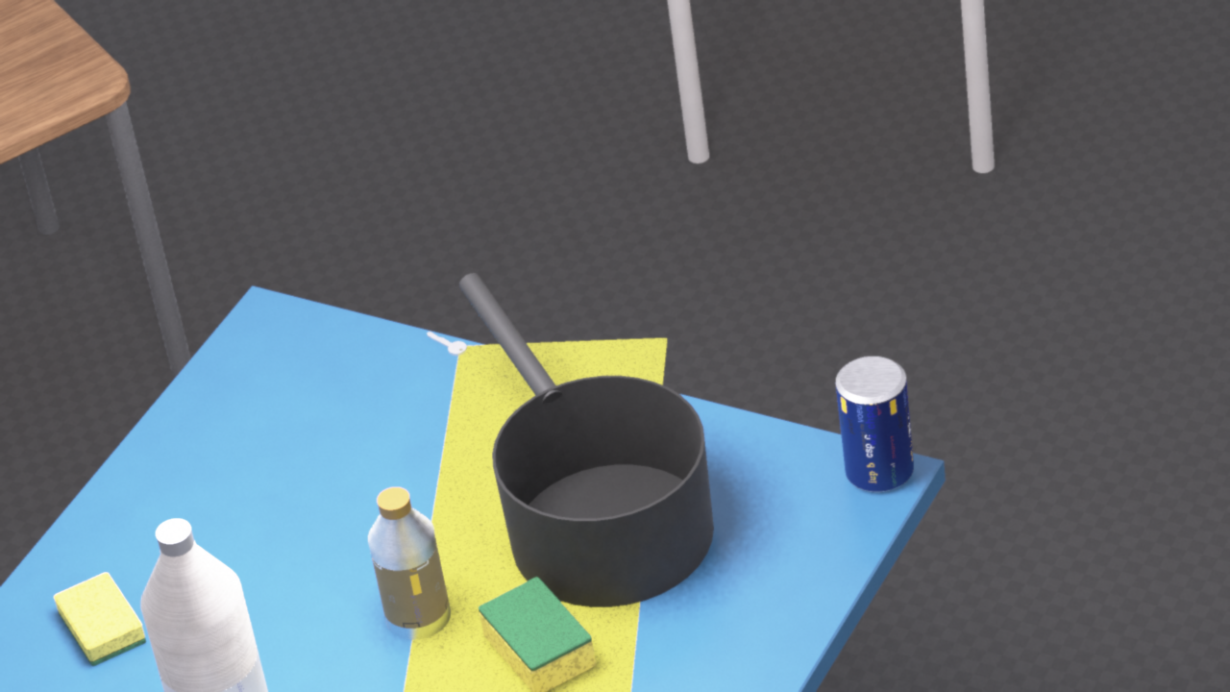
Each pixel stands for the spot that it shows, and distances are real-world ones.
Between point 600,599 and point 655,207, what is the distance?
149.9cm

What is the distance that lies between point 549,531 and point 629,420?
0.642ft

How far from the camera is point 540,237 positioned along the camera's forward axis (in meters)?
4.950

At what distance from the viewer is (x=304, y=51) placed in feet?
17.470

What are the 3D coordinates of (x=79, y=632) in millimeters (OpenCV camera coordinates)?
(-503, 269, 3559)

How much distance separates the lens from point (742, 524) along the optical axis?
3603 millimetres

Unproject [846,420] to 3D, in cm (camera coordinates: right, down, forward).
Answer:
(21.7, 7.0, 356.5)

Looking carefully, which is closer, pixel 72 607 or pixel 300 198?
pixel 72 607

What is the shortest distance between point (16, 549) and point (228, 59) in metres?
0.985

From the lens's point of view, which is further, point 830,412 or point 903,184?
point 903,184

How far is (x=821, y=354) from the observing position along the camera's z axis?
15.461 ft

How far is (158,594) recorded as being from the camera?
3247 millimetres

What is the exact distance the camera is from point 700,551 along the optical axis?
11.676ft

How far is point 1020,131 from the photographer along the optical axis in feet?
16.406

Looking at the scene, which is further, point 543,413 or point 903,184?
point 903,184

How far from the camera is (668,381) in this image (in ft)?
15.447

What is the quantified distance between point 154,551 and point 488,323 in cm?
39.1
